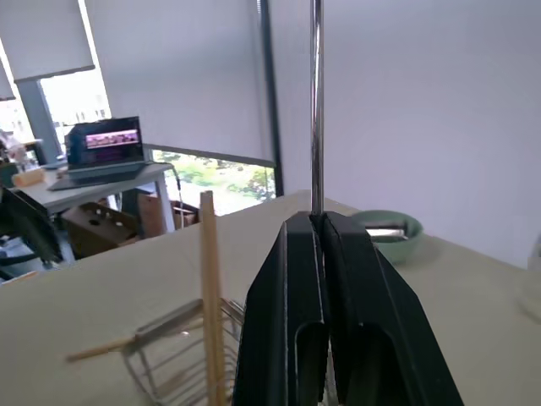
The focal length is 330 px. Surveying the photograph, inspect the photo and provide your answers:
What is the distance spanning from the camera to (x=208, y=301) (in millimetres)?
249

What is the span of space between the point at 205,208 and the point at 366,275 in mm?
210

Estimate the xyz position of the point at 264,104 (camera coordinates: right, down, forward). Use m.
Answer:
(-0.005, -0.324, 1.093)

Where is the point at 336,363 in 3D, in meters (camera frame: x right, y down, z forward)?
(0.014, 0.032, 0.067)

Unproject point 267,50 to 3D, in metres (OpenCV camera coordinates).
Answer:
(0.005, -0.462, 1.002)

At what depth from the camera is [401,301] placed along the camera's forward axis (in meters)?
0.063

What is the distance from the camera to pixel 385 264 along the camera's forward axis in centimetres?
7.0

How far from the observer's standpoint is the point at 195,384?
1.193ft

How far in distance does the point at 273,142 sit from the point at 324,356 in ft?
3.532

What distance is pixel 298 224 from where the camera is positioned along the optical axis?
83 millimetres

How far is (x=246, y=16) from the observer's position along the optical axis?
1017 mm

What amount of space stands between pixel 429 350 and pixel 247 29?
3.715 ft

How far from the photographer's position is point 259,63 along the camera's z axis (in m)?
1.042

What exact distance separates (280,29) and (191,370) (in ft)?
2.949

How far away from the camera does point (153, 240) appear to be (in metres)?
0.740

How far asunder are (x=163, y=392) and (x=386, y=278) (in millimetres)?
372

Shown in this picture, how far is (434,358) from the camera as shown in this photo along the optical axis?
5.7cm
